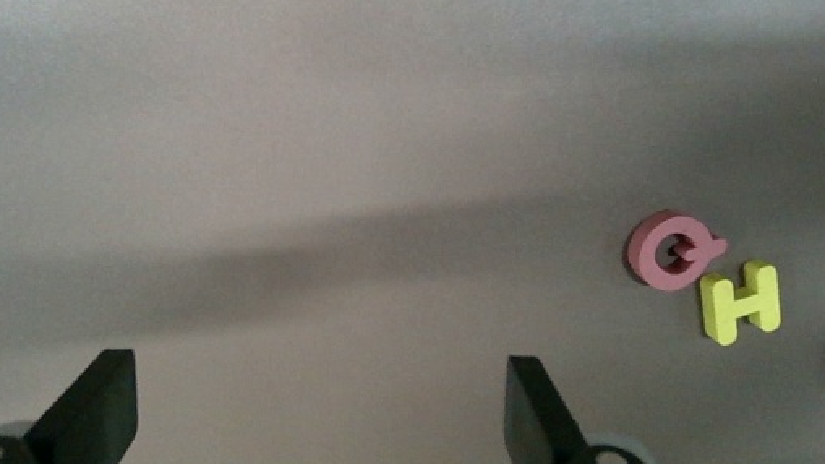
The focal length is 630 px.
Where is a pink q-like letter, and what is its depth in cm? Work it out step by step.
Position in the image: (697, 247)
Edge pixels: (642, 280), (697, 220)
Size in the image = √((697 − 642)² + (280 − 220)²) = 81 px
Real size ≈ 3.3 cm
Distance from the camera = focal length × real size ÷ size in the image = 630 × 3.3 ÷ 81 = 25.7 cm
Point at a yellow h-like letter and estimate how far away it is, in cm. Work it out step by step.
Position in the image: (754, 302)
Edge pixels: (703, 313), (777, 292)
Size in the image = √((777 − 703)² + (313 − 292)²) = 77 px
Real size ≈ 3.2 cm
Distance from the camera = focal length × real size ÷ size in the image = 630 × 3.2 ÷ 77 = 26.2 cm
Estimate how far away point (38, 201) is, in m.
0.224
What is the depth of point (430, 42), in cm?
22.9
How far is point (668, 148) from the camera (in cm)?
25.2
